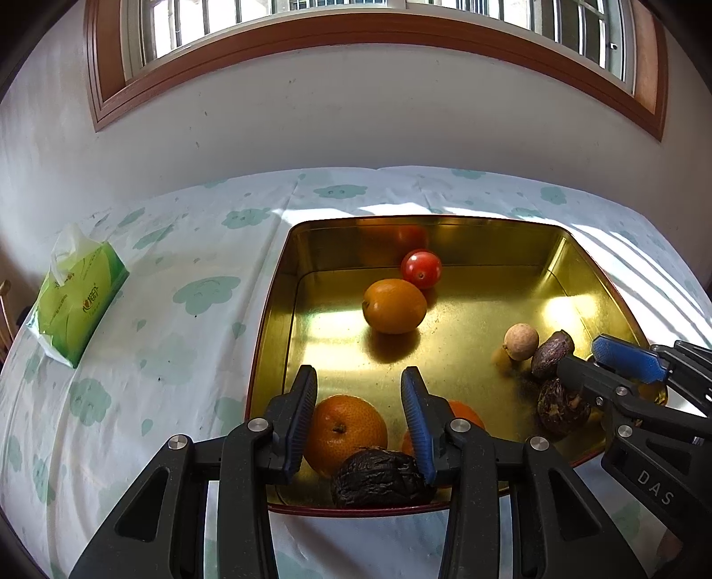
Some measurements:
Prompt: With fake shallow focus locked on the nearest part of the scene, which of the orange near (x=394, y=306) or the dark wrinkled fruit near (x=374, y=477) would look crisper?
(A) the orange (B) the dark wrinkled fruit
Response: B

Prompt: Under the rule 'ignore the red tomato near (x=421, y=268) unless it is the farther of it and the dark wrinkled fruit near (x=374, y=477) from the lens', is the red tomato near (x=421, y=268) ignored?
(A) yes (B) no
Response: B

